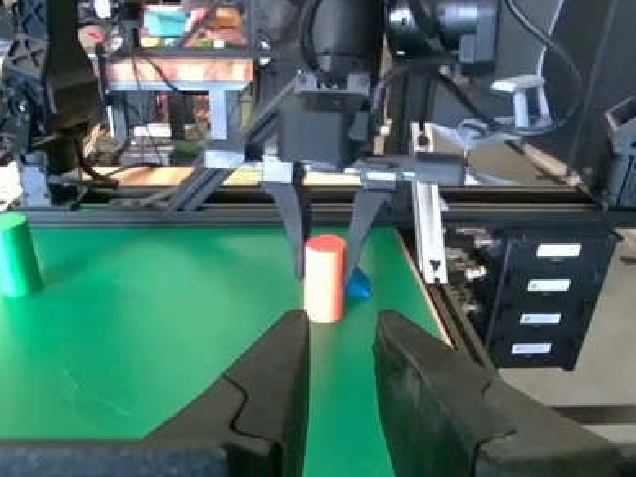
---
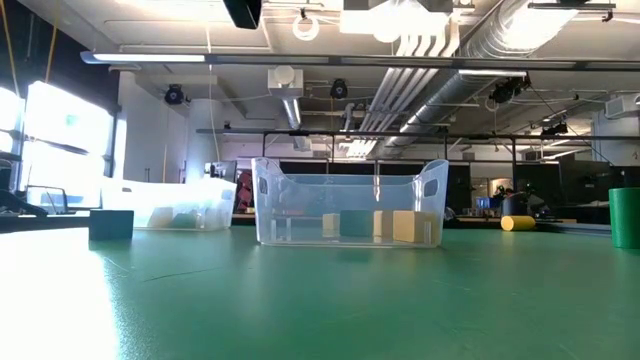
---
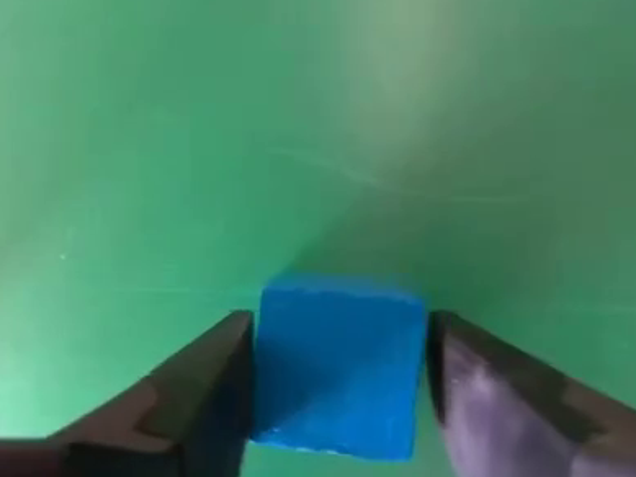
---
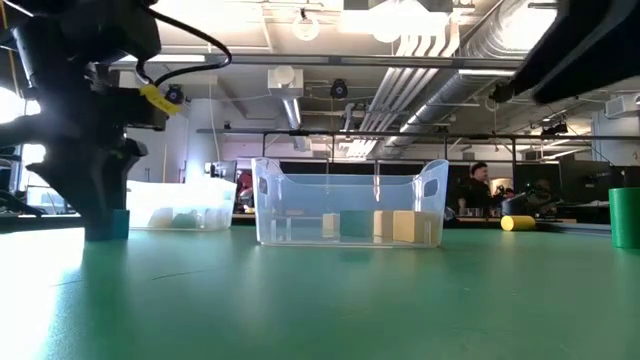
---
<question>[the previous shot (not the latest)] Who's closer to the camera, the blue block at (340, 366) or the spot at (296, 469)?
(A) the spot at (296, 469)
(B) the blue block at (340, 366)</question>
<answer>B</answer>
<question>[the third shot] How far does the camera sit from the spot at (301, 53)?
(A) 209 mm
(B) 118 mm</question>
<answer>B</answer>
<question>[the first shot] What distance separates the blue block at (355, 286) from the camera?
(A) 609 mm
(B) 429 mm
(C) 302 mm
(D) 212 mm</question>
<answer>B</answer>
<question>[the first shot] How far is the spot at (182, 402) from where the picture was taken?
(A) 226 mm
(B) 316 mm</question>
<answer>B</answer>
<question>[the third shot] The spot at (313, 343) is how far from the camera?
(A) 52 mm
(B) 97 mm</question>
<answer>B</answer>
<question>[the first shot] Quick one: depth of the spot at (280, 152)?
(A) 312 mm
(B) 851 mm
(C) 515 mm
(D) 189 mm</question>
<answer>A</answer>
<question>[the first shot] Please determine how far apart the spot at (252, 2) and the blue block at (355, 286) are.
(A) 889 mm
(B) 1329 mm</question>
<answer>B</answer>
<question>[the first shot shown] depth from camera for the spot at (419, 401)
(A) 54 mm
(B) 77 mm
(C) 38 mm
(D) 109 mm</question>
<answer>B</answer>
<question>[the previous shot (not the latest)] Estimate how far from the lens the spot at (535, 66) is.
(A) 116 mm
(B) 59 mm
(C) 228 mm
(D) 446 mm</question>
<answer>A</answer>
